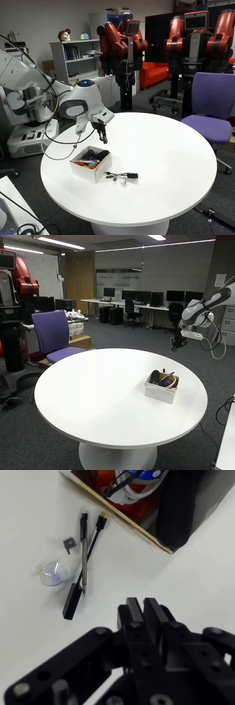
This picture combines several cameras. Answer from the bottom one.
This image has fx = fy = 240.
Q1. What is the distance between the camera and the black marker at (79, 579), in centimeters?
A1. 41.4

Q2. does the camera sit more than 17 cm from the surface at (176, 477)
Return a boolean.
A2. true

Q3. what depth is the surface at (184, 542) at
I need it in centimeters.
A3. 31.9

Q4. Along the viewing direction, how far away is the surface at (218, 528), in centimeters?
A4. 45.6

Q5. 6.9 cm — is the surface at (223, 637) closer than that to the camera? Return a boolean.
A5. false

